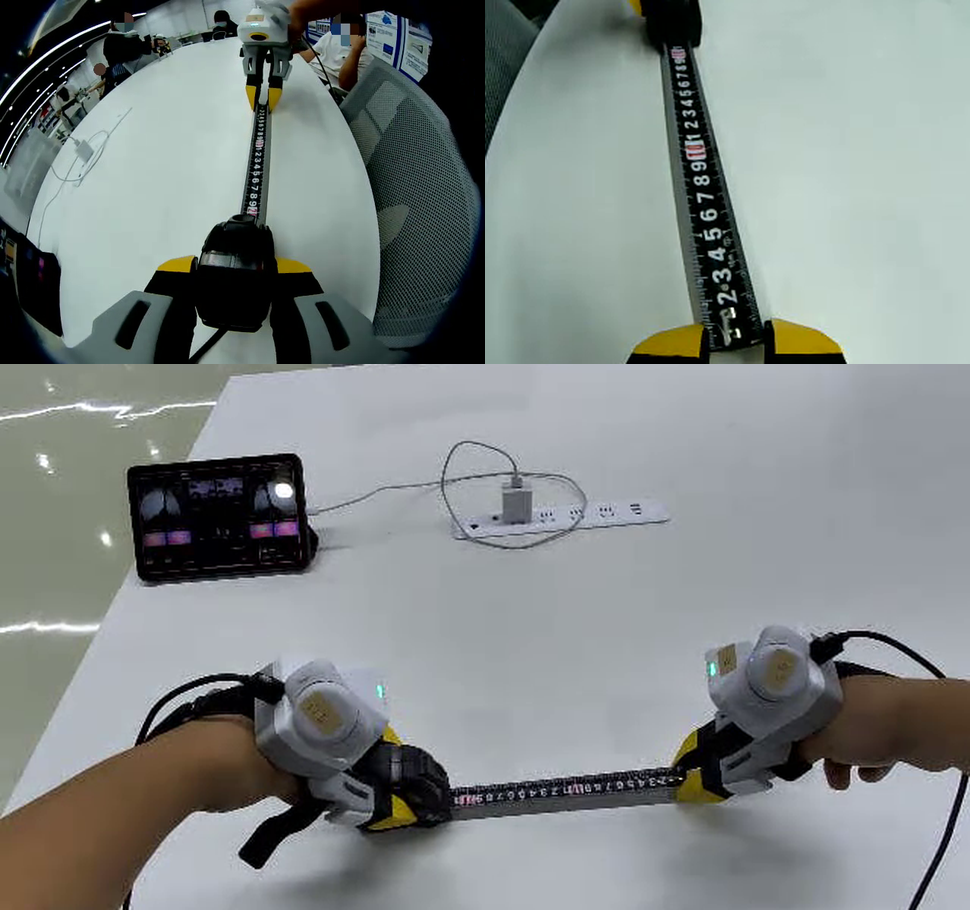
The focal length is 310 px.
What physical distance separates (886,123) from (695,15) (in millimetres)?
172

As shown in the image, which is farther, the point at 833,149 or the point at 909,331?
the point at 833,149

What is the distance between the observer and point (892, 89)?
21.1 centimetres

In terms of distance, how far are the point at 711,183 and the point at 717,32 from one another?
0.539 ft

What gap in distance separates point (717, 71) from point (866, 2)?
9.04 inches

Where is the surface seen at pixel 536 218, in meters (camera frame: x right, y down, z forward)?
(-0.117, 0.023, 0.161)

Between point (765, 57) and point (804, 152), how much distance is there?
0.099 metres

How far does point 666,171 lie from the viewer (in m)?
0.176

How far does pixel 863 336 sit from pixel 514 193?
223 millimetres

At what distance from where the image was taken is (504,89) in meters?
0.251

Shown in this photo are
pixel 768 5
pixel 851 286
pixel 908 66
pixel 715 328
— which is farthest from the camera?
pixel 768 5

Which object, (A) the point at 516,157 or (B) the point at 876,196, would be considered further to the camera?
(A) the point at 516,157

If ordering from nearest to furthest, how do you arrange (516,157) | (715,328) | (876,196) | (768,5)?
(715,328), (876,196), (516,157), (768,5)

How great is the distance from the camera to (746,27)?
0.847 feet

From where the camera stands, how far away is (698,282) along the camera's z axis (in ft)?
0.428

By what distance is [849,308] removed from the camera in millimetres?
132

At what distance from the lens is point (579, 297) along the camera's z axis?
0.137 meters

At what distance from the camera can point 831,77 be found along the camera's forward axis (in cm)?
21.7

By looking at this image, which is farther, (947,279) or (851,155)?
(851,155)

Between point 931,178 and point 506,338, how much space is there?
27.4 centimetres

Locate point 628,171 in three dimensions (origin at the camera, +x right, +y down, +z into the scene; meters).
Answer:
(-0.059, -0.006, 0.177)

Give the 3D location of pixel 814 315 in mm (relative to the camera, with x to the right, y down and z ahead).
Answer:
(40, 63, 131)

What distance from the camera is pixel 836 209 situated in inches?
6.30
